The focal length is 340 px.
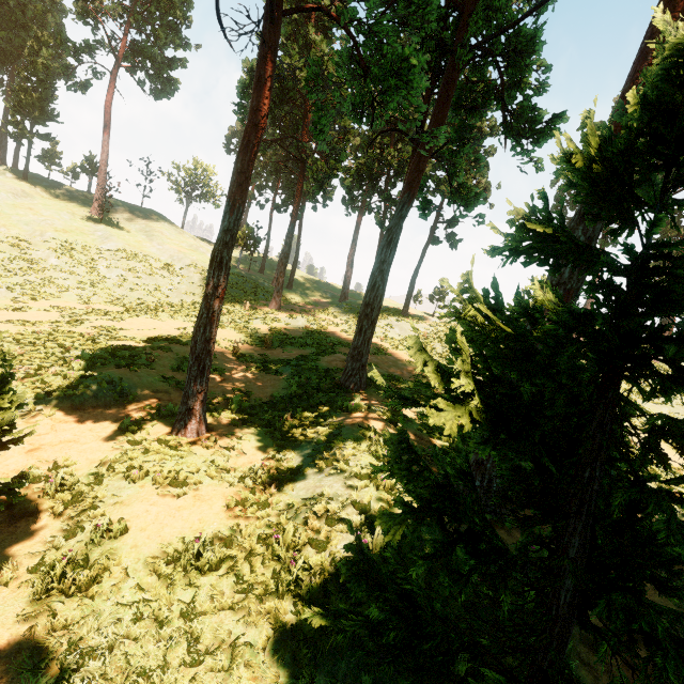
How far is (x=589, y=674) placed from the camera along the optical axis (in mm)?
4766

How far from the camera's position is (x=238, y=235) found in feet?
132

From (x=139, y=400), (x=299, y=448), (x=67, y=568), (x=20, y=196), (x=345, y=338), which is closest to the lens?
(x=67, y=568)

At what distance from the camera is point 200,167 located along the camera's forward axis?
179 feet

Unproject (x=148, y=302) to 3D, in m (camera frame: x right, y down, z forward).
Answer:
(-16.22, -3.26, 28.59)

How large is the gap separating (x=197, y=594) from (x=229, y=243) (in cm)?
727

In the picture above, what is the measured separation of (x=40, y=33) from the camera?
127 feet

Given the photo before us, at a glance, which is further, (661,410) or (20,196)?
(20,196)

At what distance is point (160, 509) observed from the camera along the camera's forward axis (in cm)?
611

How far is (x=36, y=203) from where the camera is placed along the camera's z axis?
35.7 meters

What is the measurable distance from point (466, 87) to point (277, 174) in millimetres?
32514

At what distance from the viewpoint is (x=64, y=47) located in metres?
36.5

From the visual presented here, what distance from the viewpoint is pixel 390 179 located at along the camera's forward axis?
112 ft

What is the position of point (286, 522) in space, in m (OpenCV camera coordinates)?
(-0.98, 3.19, 6.06)

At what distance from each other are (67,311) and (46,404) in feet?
57.2

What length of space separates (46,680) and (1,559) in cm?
241

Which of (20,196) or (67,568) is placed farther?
(20,196)

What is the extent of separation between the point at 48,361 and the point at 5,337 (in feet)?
14.4

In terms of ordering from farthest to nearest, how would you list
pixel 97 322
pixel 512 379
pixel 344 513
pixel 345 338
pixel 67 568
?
1. pixel 345 338
2. pixel 97 322
3. pixel 344 513
4. pixel 67 568
5. pixel 512 379

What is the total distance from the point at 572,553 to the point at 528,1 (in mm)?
21233

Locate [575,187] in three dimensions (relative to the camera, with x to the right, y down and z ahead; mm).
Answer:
(1759, -1163, 2576)

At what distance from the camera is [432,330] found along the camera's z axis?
32.2 m

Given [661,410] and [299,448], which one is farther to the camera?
[661,410]
